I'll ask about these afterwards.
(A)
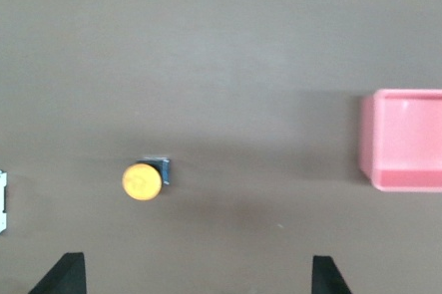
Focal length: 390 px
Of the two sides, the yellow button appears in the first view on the left.
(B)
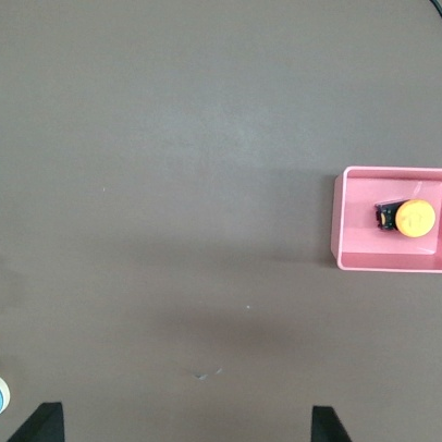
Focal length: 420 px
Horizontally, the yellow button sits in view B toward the right.
